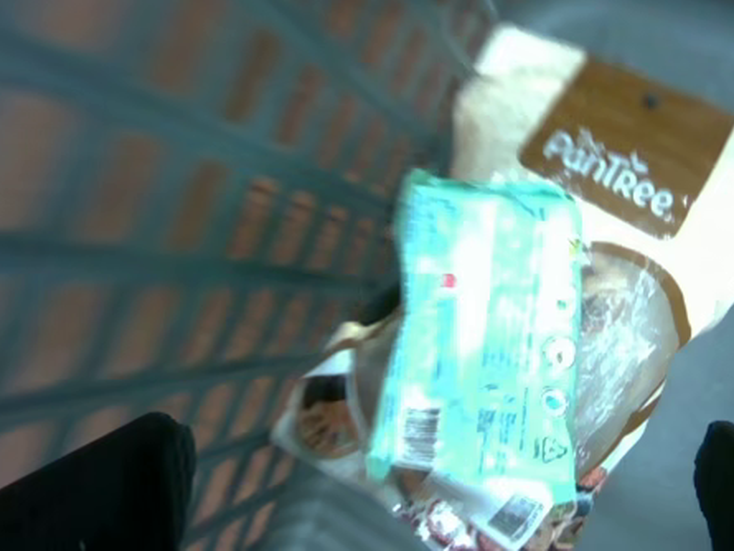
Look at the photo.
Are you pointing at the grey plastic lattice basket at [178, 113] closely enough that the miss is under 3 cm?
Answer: No.
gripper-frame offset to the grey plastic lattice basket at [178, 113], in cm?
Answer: 5.8 cm left / 4.8 cm up / 5.2 cm forward.
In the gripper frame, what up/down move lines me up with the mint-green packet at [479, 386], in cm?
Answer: 5.7 cm down.
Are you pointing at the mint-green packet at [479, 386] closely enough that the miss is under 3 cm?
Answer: No.
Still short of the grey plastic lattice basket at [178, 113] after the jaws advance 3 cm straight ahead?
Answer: Yes.
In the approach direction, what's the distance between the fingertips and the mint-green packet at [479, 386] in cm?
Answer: 8.3 cm.
